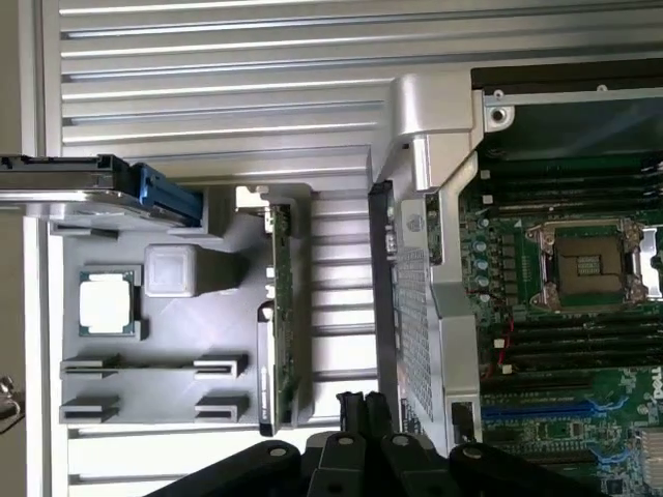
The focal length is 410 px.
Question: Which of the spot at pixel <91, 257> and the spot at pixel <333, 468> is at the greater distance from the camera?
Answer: the spot at pixel <91, 257>

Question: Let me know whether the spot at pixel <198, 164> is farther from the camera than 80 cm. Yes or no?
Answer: no

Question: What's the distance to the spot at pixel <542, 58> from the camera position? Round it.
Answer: 37 cm

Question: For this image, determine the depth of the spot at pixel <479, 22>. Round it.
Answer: 37 cm

